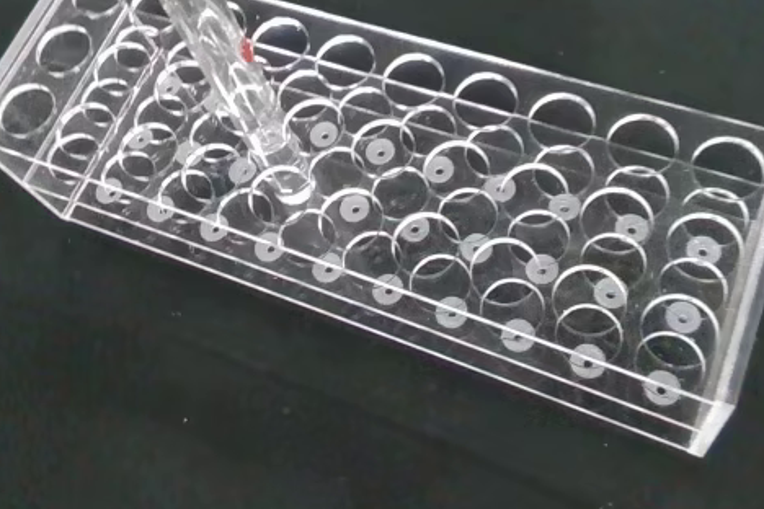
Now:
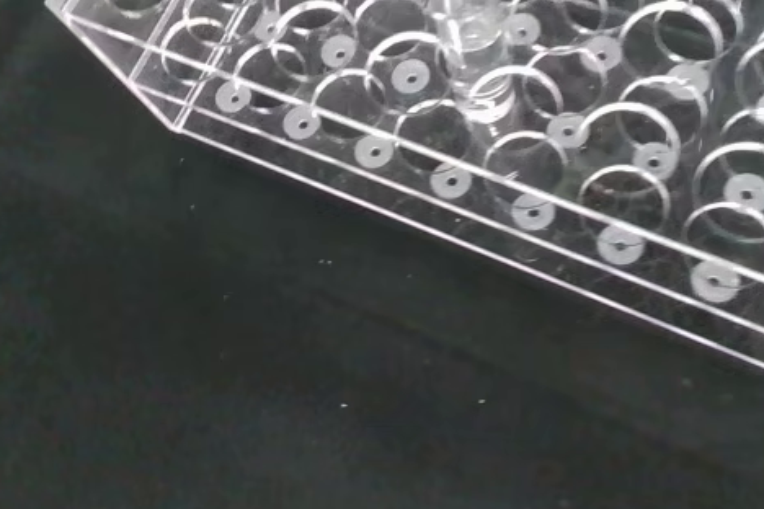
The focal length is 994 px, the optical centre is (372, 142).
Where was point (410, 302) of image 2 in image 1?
[238, 341]
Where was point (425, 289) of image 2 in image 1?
[249, 331]
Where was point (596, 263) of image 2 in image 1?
[368, 306]
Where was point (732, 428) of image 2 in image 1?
[461, 418]
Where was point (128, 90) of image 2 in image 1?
[26, 191]
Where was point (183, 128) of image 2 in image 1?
[71, 217]
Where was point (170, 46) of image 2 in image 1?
[53, 160]
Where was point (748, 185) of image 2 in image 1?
[476, 242]
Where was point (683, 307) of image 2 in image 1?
[430, 333]
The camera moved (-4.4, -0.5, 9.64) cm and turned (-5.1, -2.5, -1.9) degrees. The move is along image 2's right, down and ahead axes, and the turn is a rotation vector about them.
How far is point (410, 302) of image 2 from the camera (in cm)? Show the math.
Same point in image 1: (238, 341)
Lens distortion: small
Corrected for the turn = (238, 341) rotated by (5.1, 2.5, 1.9) degrees = (279, 246)
Disparity in x = 279 − 410 = -131 px
Pixels from centre = 279 − 372 = -93 px
Depth = (focal length × move right − pixels from centre × move ahead) ÷ disparity = (994 × (-4.4) − (-93) × 9.64) ÷ (-131) = (-4373.6 − (-896.52)) ÷ (-131) = -3477.08 ÷ (-131) = 26.5 cm
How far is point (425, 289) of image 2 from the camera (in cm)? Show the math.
Same point in image 1: (249, 331)
Lens distortion: small
Corrected for the turn = (249, 331) rotated by (5.1, 2.5, 1.9) degrees = (289, 237)
Disparity in x = 289 − 425 = -136 px
Pixels from centre = 289 − 372 = -83 px
Depth = (focal length × move right − pixels from centre × move ahead) ÷ disparity = (994 × (-4.4) − (-83) × 9.64) ÷ (-136) = (-4373.6 − (-800.12)) ÷ (-136) = -3573.48 ÷ (-136) = 26.3 cm
